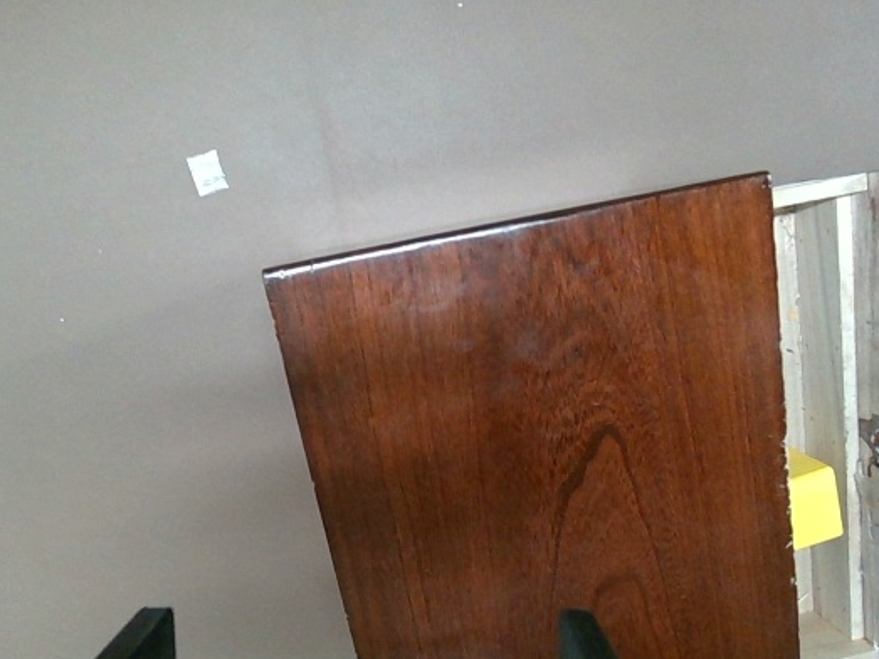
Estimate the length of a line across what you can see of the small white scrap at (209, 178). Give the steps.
Real size ≈ 3.0 cm
Endpoints: (200, 154), (214, 192)
Size in the image = √((214 − 200)² + (192 − 154)²) = 40 px
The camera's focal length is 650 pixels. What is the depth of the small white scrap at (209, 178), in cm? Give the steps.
Distance = focal length × real size / size in the image = 650 × 3.0 / 40 = 48.8 cm
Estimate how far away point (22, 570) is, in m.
0.560
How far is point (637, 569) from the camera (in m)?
0.363
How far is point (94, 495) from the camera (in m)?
0.550
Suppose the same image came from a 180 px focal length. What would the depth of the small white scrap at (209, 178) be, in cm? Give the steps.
Distance = focal length × real size / size in the image = 180 × 3.0 / 40 = 13.5 cm
